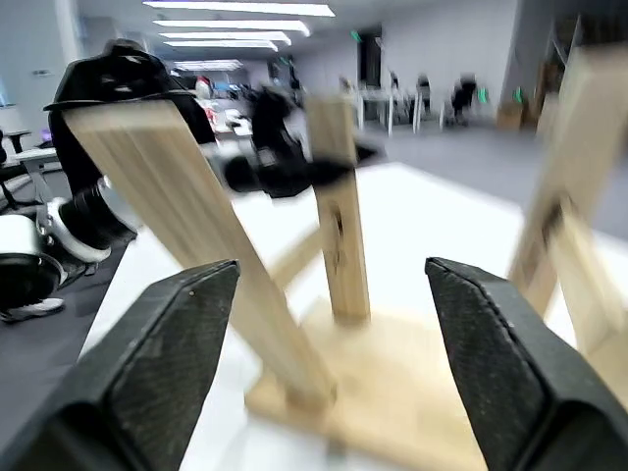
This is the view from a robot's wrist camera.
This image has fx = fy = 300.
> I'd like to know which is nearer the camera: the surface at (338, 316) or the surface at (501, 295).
surface at (501, 295)
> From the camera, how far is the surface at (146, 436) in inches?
2.2
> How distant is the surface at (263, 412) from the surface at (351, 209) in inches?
7.3
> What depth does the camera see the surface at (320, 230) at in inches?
11.0
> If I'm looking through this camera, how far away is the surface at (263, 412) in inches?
9.6
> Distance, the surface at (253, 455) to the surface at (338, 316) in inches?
6.0
